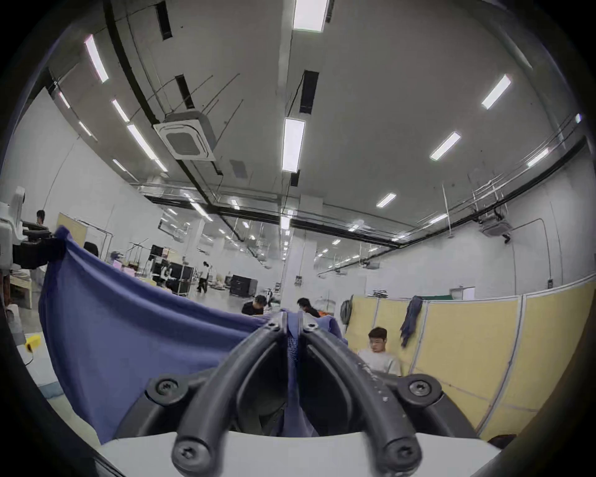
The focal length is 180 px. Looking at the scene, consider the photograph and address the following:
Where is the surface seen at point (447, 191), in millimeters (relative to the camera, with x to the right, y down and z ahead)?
(5417, -1718, 4717)

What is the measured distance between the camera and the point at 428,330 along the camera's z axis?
118.8cm

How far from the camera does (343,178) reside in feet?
19.071

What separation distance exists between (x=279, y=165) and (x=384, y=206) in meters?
4.552

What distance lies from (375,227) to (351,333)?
534.5cm

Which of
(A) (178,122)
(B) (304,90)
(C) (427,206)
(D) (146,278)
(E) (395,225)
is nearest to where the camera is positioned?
(A) (178,122)

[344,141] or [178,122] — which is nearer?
[178,122]

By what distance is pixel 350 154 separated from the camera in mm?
4714

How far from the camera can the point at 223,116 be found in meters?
3.821

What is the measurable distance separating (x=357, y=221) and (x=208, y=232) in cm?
674.9

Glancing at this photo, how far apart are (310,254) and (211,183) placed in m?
5.514

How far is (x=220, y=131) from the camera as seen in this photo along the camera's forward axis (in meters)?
4.368

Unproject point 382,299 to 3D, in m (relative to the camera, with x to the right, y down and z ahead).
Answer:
(1.182, 0.851, 2.188)

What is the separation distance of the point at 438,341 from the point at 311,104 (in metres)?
4.754

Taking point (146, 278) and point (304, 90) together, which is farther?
point (146, 278)

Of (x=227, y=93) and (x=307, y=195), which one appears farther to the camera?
(x=307, y=195)

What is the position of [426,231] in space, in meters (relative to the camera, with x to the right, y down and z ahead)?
(5.197, -0.298, 5.910)

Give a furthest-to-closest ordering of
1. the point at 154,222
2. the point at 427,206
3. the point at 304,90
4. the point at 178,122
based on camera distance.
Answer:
the point at 427,206 → the point at 154,222 → the point at 304,90 → the point at 178,122

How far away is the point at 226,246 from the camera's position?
7.810 m

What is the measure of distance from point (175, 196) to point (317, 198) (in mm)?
6156

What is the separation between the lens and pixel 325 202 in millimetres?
7500

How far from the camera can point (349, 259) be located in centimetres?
843.2

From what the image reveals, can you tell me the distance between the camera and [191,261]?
6.632 meters
